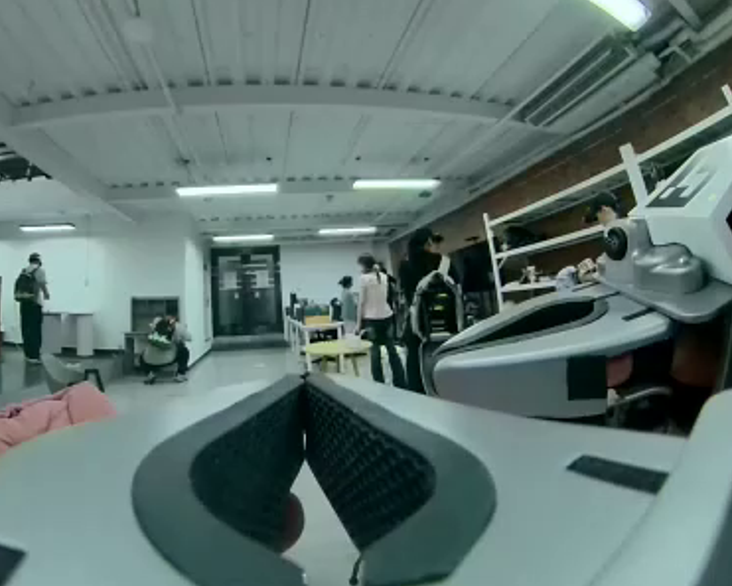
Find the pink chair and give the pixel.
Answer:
(0, 431)

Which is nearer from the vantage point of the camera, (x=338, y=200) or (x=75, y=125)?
(x=75, y=125)

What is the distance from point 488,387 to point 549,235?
411.1 cm

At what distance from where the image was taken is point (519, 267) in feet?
12.45

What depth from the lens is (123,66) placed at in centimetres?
130.5

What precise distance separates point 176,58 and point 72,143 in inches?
72.92

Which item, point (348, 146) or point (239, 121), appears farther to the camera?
point (348, 146)

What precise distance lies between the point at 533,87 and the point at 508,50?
0.74m

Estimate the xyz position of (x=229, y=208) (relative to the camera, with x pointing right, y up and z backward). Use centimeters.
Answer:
(-208.1, 126.6, -412.4)

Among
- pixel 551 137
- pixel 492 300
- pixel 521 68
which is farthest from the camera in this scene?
pixel 492 300

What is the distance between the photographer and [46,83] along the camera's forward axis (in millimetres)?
1119

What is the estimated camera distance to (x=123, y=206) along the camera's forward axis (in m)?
3.56

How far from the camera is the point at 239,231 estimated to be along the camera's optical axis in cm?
444.0

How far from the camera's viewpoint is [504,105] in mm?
2703

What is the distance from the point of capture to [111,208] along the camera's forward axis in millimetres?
3312

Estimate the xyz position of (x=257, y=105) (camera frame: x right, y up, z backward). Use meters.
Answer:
(-0.829, 1.481, -1.945)

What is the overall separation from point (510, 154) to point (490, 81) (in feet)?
5.81

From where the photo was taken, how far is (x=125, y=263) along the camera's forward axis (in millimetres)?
3817
